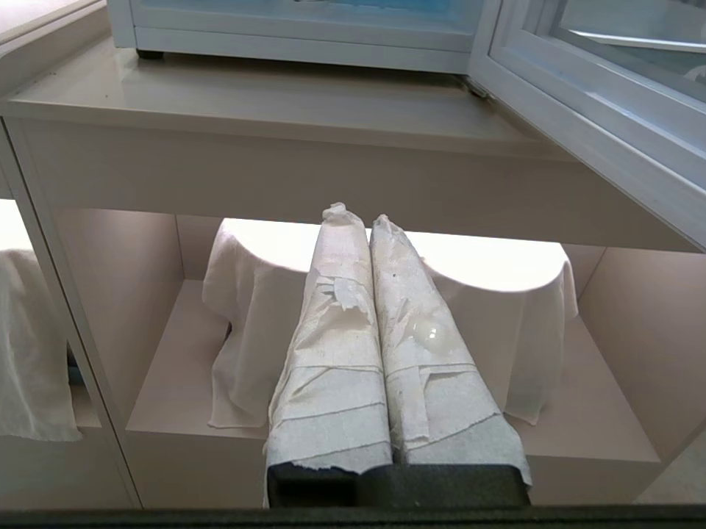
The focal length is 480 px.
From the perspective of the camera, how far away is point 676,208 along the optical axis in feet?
0.857

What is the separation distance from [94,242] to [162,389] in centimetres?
29.8

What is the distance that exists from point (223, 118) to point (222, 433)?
498 mm

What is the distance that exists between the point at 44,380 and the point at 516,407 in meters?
0.710

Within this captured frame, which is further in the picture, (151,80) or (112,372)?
(112,372)

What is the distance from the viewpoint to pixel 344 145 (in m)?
0.408

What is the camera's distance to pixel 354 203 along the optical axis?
44.6 centimetres

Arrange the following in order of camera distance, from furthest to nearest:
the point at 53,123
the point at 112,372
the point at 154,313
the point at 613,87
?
1. the point at 154,313
2. the point at 112,372
3. the point at 53,123
4. the point at 613,87

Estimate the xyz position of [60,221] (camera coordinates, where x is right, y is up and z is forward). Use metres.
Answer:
(-0.300, 0.044, 0.472)

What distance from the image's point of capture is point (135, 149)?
0.407 metres

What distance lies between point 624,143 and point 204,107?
0.311 metres

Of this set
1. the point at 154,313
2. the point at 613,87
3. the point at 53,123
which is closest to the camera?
the point at 613,87

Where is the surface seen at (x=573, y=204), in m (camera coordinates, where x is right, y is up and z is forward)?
(0.204, 0.056, 0.454)

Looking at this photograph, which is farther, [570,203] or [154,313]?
[154,313]

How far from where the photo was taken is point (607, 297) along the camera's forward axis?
3.027 ft

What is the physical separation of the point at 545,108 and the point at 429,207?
0.134 m

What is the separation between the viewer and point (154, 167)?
418mm

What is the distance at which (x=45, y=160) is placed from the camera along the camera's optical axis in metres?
0.415

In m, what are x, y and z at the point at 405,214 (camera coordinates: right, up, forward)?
(0.049, 0.048, 0.456)

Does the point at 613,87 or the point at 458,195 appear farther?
the point at 458,195

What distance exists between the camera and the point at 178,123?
1.270ft

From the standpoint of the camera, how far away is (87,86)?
1.341 ft

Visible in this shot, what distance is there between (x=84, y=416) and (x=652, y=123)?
0.768 metres
